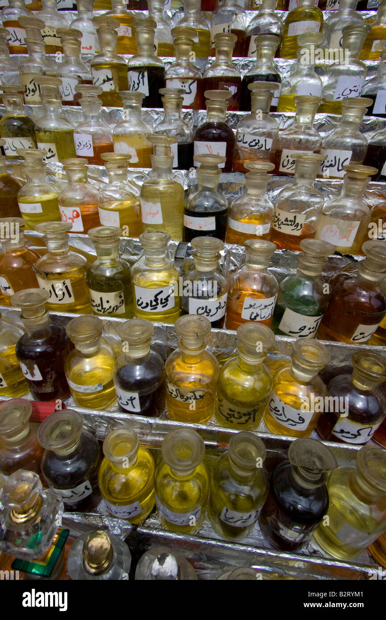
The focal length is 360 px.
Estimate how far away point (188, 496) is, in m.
0.38
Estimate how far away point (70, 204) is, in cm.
57.4
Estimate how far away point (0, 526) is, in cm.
31.5
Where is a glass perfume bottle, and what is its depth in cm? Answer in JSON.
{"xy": [41, 348], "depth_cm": 44.5}
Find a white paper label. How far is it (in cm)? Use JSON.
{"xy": [299, 324], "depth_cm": 48.2}
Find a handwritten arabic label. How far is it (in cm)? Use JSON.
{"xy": [288, 413], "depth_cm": 41.8}
